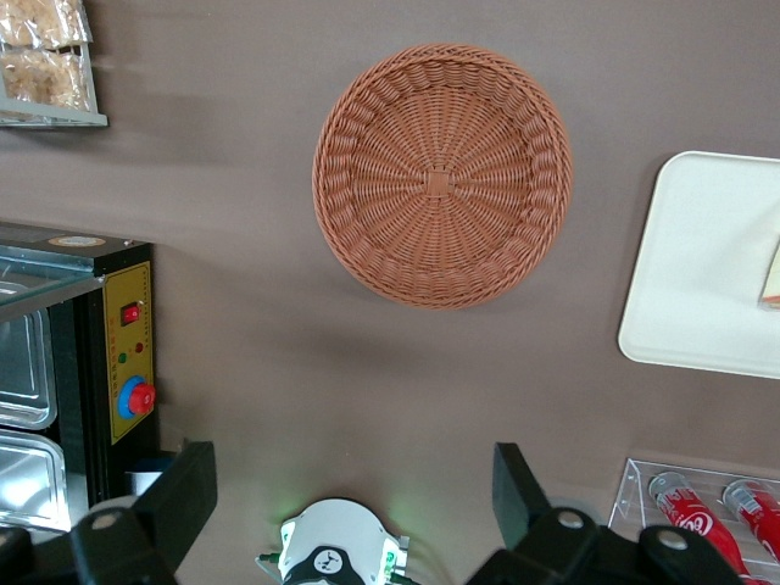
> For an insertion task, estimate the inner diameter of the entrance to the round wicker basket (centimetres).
27.4 cm
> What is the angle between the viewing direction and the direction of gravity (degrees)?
16 degrees
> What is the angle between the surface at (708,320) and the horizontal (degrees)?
0 degrees
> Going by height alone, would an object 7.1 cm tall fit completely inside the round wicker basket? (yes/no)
no
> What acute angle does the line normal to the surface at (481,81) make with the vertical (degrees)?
61 degrees
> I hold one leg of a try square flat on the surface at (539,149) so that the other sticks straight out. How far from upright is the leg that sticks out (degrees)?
60 degrees
